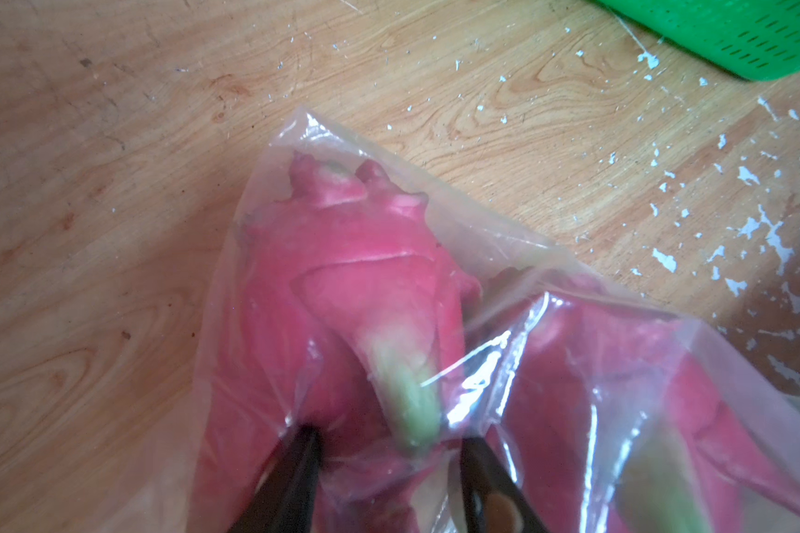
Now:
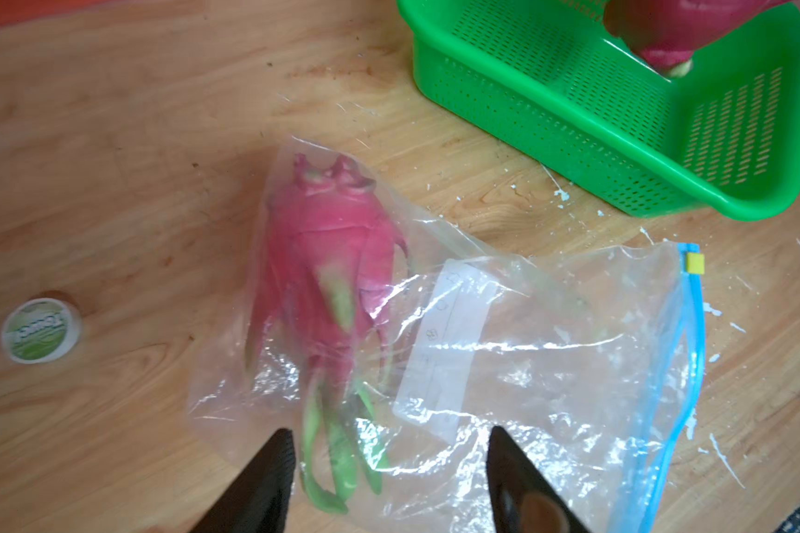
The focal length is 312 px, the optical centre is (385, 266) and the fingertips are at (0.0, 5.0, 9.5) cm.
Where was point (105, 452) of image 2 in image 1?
[18, 524]
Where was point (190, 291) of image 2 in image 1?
[111, 265]
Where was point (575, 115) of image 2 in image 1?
out of view
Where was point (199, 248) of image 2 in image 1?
[114, 195]
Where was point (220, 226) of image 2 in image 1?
[144, 157]
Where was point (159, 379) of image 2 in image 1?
[85, 404]
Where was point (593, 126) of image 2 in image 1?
out of view
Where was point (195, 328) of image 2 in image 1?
[130, 320]
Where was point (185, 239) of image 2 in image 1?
[90, 184]
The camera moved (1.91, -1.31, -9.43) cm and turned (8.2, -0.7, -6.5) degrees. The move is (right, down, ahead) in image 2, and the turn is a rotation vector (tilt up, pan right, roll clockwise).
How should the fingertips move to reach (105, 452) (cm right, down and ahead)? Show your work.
Same point in image 1: (18, 524)
Lens distortion: small
With the camera's turn undone = (18, 524) rotated by (-8.2, 0.7, 6.5) degrees = (-53, 553)
Disparity in x = -53 - 105 = -158 px
Pixels from centre = -53 - 385 = -438 px
Depth = (focal length * move right - pixels from centre * move ahead) / disparity = (312 * 1.91 - (-438) * (-9.43)) / (-158) = (595.92 - 4130.34) / (-158) = -3534.42 / (-158) = 22.4 cm
Right of the camera: about -20.2 cm
Down from the camera: about 12.5 cm
From the fingertips = (right, down, depth) - fingertips = (-20.2, 12.5, 22.4) - (0.0, 5.0, 9.5) = (-20.2, 7.5, 12.9) cm
Between the fingers? no
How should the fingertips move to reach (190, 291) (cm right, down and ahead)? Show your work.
Same point in image 1: (111, 265)
Lens distortion: small
With the camera's turn undone = (111, 265) rotated by (-8.2, 0.7, 6.5) degrees = (116, 279)
Disparity in x = 116 - 190 = -74 px
Pixels from centre = 116 - 385 = -269 px
Depth = (focal length * move right - pixels from centre * move ahead) / disparity = (312 * 1.91 - (-269) * (-9.43)) / (-74) = (595.92 - 2536.67) / (-74) = -1940.75 / (-74) = 26.2 cm
Right of the camera: about -16.5 cm
Down from the camera: about 2.0 cm
From the fingertips = (right, down, depth) - fingertips = (-16.5, 2.0, 26.2) - (0.0, 5.0, 9.5) = (-16.5, -3.0, 16.7) cm
Between the fingers? no
